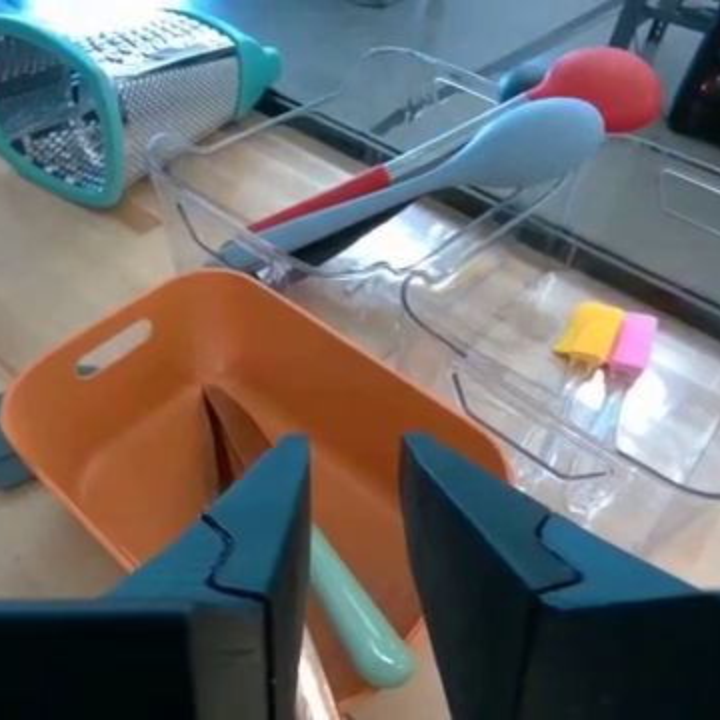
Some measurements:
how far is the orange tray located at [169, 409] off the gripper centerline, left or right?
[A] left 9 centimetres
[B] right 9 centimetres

[A]

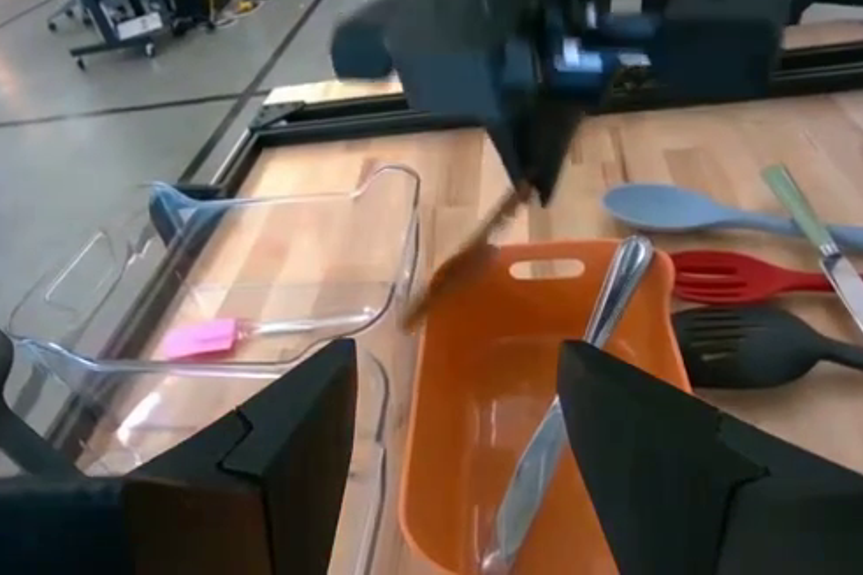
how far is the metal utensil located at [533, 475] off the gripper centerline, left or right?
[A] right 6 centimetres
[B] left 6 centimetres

[A]

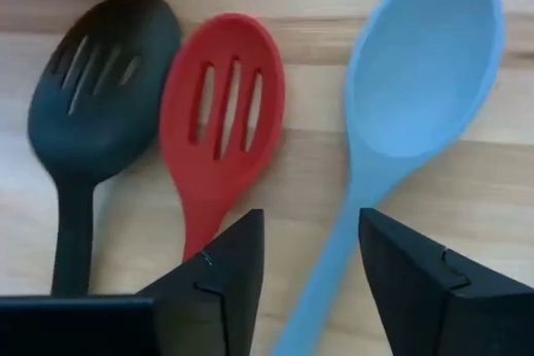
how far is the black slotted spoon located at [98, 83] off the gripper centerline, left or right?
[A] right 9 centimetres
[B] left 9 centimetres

[B]

